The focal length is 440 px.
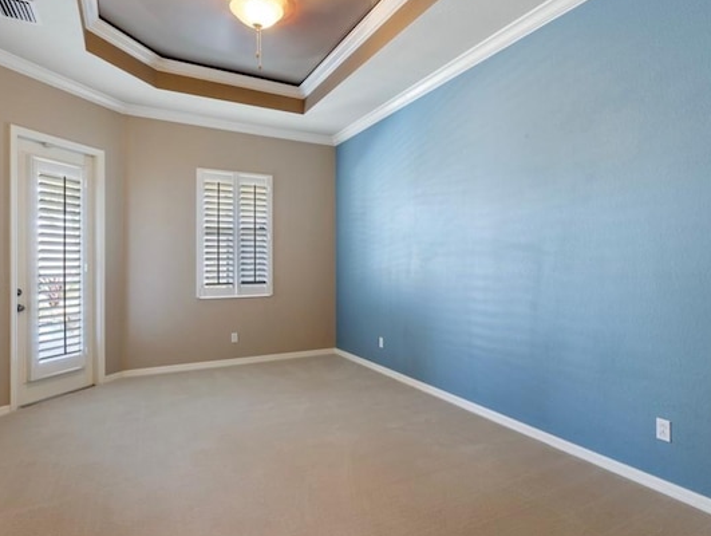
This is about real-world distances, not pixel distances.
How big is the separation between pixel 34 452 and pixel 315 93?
4.00 meters

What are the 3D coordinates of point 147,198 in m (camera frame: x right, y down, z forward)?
(-2.35, -0.79, 5.07)

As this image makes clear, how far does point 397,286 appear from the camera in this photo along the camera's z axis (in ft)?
15.7

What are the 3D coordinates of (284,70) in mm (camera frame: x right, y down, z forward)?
(-730, -2051, 4559)

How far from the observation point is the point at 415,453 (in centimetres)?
291

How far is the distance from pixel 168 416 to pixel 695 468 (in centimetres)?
364

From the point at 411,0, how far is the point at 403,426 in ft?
10.3

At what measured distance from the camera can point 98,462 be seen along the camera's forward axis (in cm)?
286

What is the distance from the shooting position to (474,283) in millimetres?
3669

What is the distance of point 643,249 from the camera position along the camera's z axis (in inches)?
96.2

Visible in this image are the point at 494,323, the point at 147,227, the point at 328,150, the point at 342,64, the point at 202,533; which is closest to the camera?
the point at 202,533

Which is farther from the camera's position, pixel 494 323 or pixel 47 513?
pixel 494 323

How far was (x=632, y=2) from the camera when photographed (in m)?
2.45

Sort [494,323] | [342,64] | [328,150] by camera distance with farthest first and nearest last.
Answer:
[328,150], [342,64], [494,323]

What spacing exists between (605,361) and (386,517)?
1.60 metres

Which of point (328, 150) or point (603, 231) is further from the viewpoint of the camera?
point (328, 150)

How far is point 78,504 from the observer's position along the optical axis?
236cm

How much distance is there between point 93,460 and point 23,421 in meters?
1.20

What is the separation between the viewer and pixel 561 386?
2.93m

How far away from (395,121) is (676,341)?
3.37 metres

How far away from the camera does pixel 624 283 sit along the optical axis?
2541 mm

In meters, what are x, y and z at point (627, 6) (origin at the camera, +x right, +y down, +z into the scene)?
(1.59, -1.53, 2.49)

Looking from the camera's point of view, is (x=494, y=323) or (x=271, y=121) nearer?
(x=494, y=323)
